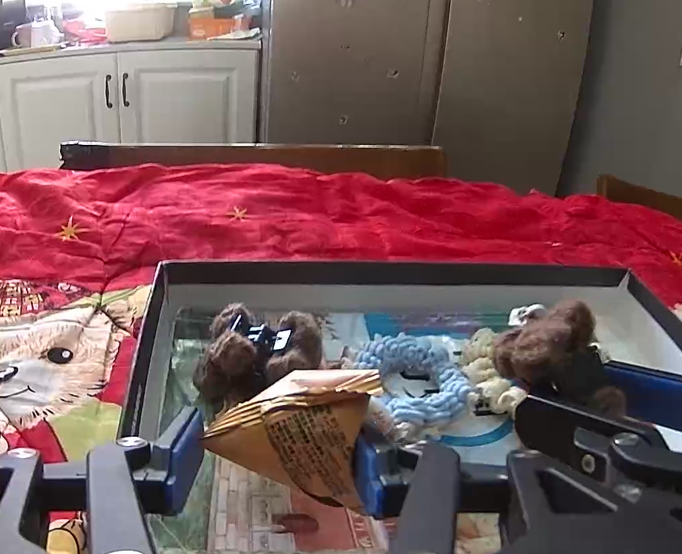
Need depth of the surface at column 594, row 439 from the camera.
12.5cm
Need depth of the surface at column 50, row 413 from the camera.
20.3cm
Need depth of the surface at column 214, row 87 from the camera.
149.4cm
Need depth of the surface at column 411, row 246 from the camera.
38.3cm
Need depth of the surface at column 460, row 172 from the camera.
139.3cm
Need depth of the surface at column 297, row 300 from the camera.
28.1cm
